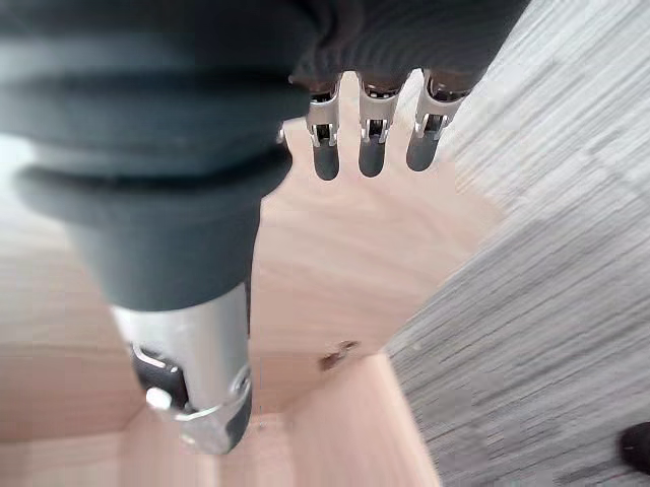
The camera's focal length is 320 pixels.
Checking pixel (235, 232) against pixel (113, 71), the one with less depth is pixel (113, 71).
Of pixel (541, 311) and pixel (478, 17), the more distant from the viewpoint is pixel (541, 311).
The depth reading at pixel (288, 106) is 0.056 m.
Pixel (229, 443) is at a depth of 0.092 m.
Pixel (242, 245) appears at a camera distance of 0.066 m.
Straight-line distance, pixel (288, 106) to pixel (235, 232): 0.025 m.
